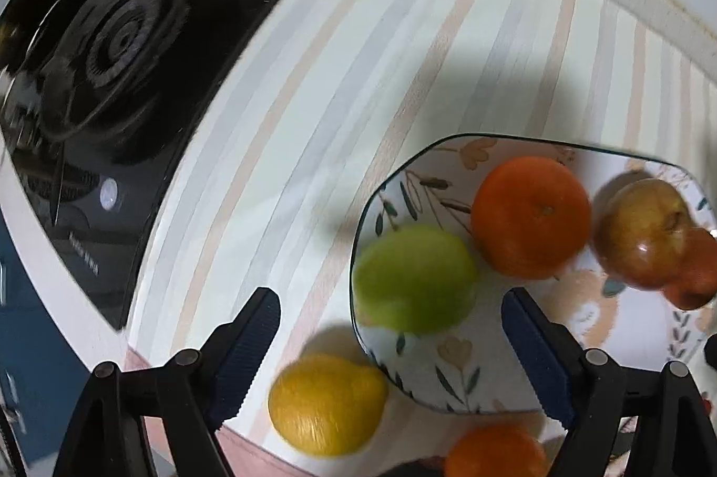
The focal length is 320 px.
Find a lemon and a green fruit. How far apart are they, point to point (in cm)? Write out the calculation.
Lemon: pixel (324, 403), depth ≈ 12.9 cm
Green fruit: pixel (414, 279), depth ≈ 13.0 cm
Gap across the image ≈ 7.5 cm
Depth gap = 13.0 - 12.9 = 0.1 cm
Straight-line distance = √(gap across the image² + depth gap²) = √(7.5² + 0.1²) = 7.5 cm
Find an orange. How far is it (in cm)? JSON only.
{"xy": [531, 211], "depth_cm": 13.4}
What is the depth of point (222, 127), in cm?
21.1
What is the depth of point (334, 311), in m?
0.189
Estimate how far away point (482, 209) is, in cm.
14.9
